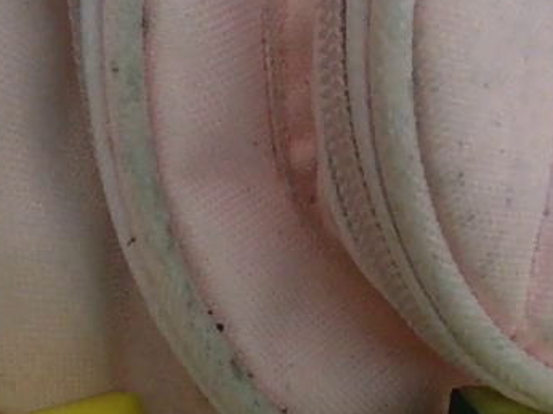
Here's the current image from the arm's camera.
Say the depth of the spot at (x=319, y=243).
about 8.6 cm
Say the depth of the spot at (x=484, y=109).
about 7.4 cm
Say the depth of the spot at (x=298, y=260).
about 8.4 cm
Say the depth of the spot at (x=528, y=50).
about 7.8 cm
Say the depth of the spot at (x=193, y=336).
about 7.9 cm
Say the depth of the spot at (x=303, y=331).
about 8.5 cm
